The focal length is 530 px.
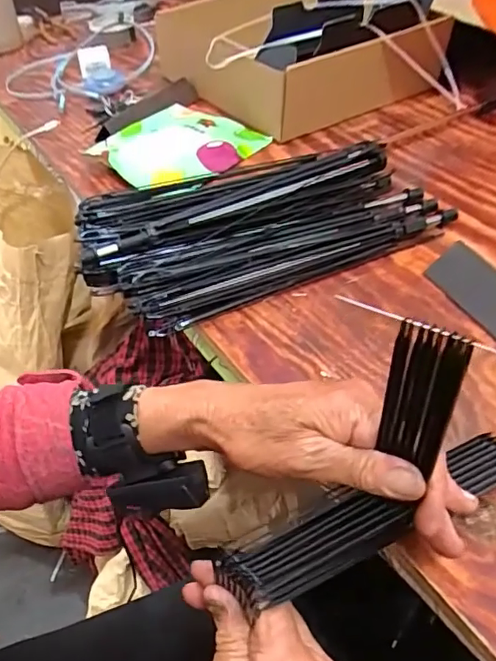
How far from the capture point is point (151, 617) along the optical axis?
454 millimetres

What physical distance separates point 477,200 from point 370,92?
0.975 feet

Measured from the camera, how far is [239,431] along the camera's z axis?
29.1 centimetres

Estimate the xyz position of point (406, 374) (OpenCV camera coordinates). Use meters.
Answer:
(0.068, 0.022, 0.244)

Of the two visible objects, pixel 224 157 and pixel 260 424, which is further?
pixel 224 157

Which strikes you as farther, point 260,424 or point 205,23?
point 205,23

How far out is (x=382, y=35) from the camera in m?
0.800

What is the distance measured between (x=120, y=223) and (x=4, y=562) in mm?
924

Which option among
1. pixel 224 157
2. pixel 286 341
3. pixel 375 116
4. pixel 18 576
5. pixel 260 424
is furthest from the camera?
pixel 18 576

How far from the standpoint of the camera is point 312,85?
2.622ft

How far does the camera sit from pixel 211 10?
1091 mm

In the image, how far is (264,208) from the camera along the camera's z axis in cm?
56.3

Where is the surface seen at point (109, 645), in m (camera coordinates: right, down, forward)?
(-0.127, 0.293, 0.433)

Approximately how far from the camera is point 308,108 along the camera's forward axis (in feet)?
2.751

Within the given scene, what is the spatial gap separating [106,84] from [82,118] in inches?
3.65

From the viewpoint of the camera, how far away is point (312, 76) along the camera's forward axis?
791 millimetres

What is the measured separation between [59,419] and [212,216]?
29.4cm

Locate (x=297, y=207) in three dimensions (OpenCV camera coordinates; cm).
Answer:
(4.4, -11.5, 57.4)

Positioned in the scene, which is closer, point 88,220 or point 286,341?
point 286,341

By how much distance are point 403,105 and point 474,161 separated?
0.178 m

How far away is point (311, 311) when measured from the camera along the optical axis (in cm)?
50.2

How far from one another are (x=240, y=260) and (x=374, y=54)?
17.27 inches

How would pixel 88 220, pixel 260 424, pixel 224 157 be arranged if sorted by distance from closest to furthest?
pixel 260 424, pixel 88 220, pixel 224 157
